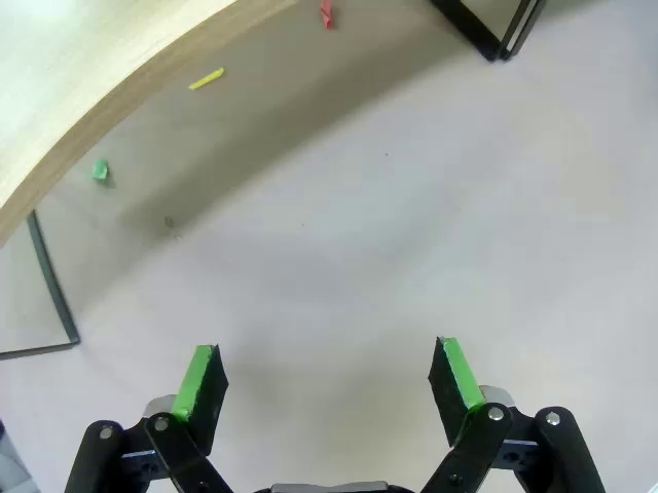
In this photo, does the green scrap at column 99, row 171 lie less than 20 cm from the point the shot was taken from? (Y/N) N
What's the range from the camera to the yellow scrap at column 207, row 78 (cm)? 26.5 cm
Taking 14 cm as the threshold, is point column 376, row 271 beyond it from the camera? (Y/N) Y
